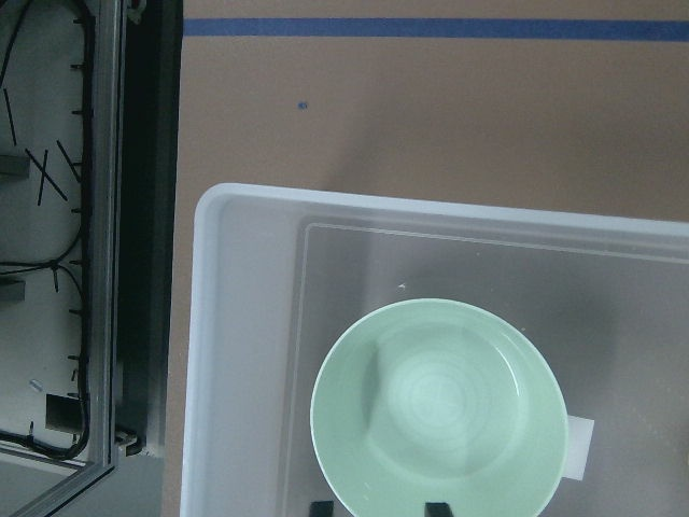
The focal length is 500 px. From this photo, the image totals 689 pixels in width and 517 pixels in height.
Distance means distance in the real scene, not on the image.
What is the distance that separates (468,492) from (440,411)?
4.4 cm

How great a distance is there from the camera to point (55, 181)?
1.113 metres

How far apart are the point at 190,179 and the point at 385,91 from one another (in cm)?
12.9

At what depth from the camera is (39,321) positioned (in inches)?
45.22

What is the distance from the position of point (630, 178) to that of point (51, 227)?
1.187m

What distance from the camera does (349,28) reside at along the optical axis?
0.278 m

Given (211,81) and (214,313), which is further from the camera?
(211,81)

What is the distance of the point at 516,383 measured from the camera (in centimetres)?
27.3

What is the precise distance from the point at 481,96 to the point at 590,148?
2.44 inches

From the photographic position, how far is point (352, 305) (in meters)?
0.291

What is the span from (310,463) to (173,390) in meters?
0.098

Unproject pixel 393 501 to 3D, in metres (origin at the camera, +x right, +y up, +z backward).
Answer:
(0.026, -0.130, -0.271)

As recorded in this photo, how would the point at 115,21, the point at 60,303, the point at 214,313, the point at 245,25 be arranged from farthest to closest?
the point at 60,303 → the point at 115,21 → the point at 245,25 → the point at 214,313

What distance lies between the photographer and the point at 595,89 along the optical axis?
0.255 metres

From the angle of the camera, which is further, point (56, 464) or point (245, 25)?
point (56, 464)

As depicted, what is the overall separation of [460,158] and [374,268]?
0.077 m

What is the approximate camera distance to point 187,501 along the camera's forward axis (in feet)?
0.697

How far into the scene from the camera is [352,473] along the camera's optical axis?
0.887 feet

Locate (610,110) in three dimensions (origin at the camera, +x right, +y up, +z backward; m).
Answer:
(0.135, 0.077, -0.254)

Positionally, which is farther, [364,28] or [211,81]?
[211,81]

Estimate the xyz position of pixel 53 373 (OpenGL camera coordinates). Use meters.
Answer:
(-0.674, -0.258, -1.154)

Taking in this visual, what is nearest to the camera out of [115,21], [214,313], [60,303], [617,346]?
[214,313]

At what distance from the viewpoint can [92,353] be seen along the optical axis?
3.708ft
